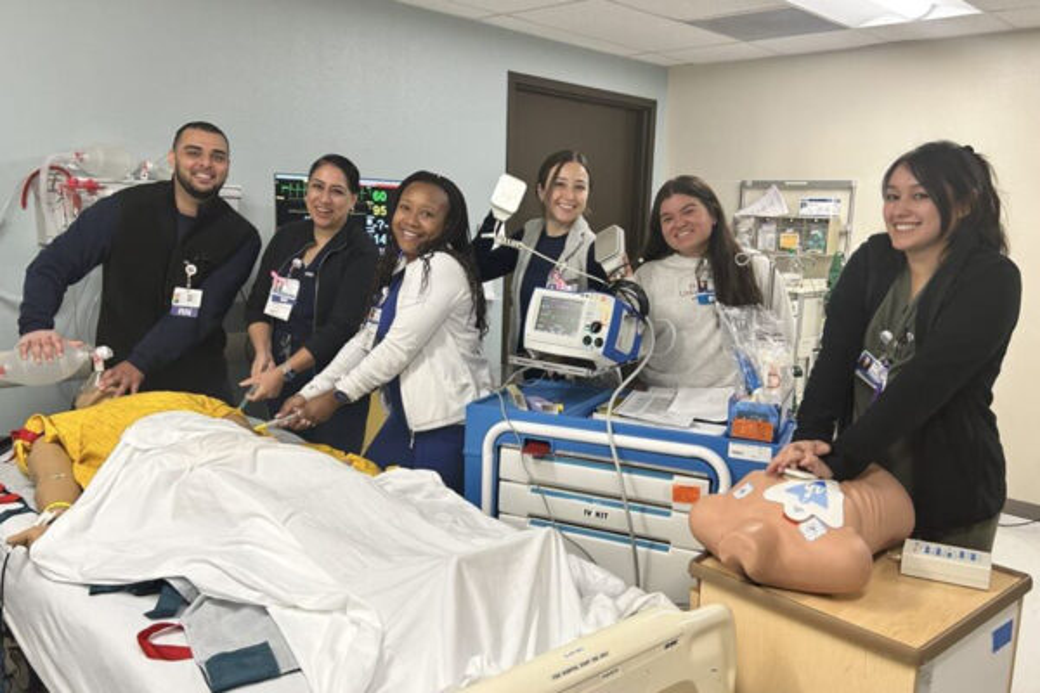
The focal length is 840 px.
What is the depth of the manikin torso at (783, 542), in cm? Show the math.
Edges: (690, 531), (914, 524)
True size ≈ 35.6 cm
Apparent size = sqrt((914 - 690)^2 + (531 - 524)^2) = 224 px
Distance = focal length * true size / apparent size = 840 * 35.6 / 224 = 133.5 cm
